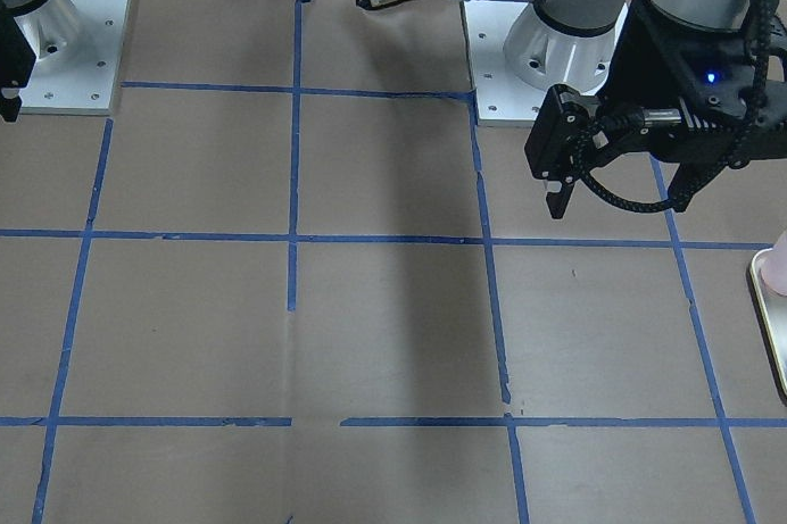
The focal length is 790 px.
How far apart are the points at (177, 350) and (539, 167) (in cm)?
50.7
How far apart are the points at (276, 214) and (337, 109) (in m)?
0.19
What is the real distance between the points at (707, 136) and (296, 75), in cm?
77.6
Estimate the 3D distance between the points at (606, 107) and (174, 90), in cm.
73.7
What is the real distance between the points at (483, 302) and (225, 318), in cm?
30.4
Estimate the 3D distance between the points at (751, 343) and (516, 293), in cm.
27.7
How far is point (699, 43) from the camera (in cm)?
42.3
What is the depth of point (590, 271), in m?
0.96
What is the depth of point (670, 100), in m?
0.46
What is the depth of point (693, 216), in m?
1.01
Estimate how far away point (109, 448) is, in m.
0.83
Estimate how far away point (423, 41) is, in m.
1.15
